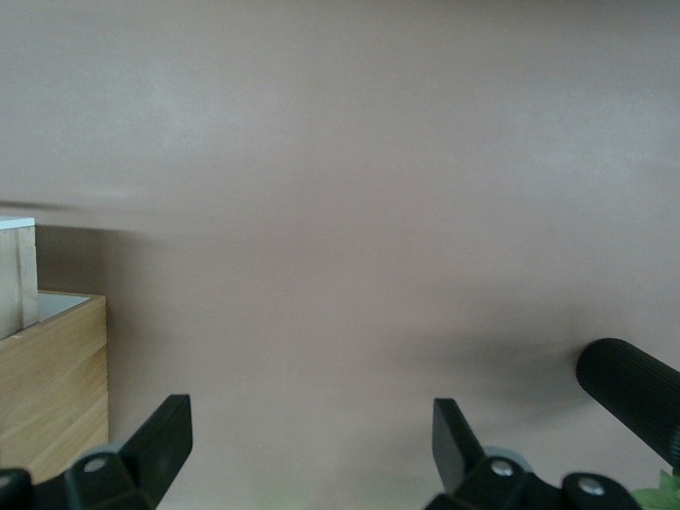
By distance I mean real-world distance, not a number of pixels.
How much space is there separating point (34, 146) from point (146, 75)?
0.182 meters

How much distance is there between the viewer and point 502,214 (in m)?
0.571

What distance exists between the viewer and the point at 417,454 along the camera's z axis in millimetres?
638

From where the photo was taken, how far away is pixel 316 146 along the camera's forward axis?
1.813 ft

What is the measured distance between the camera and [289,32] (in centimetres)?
52.6

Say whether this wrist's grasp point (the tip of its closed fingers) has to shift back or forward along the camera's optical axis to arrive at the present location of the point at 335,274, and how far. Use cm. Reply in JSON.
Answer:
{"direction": "forward", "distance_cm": 42.2}

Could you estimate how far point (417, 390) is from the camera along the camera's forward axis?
619 millimetres

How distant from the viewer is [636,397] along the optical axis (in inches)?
19.23

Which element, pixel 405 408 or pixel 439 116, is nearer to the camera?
pixel 439 116

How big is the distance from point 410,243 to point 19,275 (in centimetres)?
46.9

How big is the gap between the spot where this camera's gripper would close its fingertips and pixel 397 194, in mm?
436

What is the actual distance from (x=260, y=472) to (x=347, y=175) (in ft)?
1.566

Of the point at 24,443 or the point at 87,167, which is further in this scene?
the point at 87,167

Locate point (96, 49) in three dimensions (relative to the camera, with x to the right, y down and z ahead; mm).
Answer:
(-321, -270, 529)

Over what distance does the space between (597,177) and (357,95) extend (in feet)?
1.143

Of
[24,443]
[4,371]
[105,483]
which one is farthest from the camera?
[24,443]

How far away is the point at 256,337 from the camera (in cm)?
60.3

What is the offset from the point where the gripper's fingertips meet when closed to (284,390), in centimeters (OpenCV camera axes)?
(-7.7, 14.2, 45.5)

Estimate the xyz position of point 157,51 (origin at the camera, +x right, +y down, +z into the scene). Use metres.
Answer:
(-0.240, -0.267, 0.530)

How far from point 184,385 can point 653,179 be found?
73.5 cm

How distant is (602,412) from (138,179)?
76.5 cm

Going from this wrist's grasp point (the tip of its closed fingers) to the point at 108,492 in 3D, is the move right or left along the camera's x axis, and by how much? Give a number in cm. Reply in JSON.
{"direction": "left", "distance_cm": 4.6}

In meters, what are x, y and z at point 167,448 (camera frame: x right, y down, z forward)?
(-0.056, 0.061, 0.130)

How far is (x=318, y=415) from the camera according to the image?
62.6 centimetres

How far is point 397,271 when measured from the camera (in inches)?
23.03

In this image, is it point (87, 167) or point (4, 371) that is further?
point (87, 167)

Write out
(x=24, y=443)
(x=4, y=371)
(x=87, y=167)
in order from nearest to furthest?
1. (x=4, y=371)
2. (x=24, y=443)
3. (x=87, y=167)
